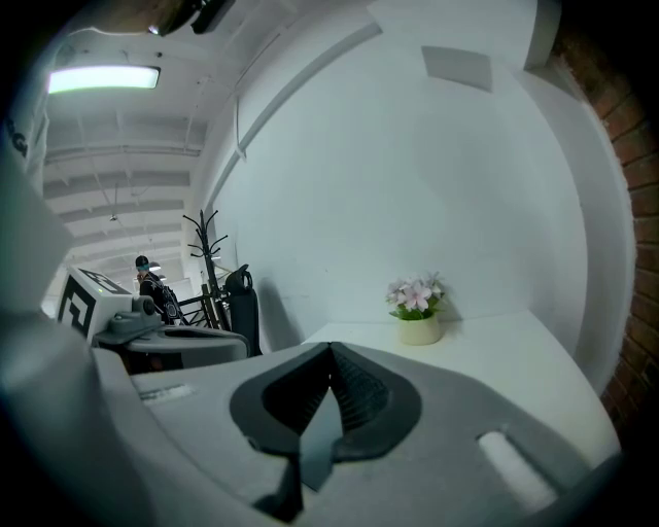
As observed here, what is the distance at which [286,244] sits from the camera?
895 mm

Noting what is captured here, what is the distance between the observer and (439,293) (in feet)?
1.303

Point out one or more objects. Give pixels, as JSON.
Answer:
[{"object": "notebook", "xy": [314, 444]}]

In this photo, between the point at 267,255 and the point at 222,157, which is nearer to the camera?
the point at 267,255

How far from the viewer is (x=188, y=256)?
3543 mm

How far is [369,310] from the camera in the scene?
0.636 metres

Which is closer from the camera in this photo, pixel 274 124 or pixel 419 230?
pixel 419 230

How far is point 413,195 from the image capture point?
0.472 m

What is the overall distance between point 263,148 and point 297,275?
0.959 m

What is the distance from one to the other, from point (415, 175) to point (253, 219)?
1.083 meters

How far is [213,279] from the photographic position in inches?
45.38

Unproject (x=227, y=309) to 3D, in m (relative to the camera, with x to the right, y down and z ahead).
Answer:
(-0.880, 0.398, 1.169)

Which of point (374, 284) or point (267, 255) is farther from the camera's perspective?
point (267, 255)

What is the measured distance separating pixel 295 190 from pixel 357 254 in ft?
1.645

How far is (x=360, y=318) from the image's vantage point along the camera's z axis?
0.666 m

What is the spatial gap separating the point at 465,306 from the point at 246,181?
157.5 cm

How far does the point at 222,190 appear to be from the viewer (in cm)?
149.2

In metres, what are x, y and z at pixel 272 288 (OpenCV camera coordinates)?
(-0.408, 0.184, 1.063)
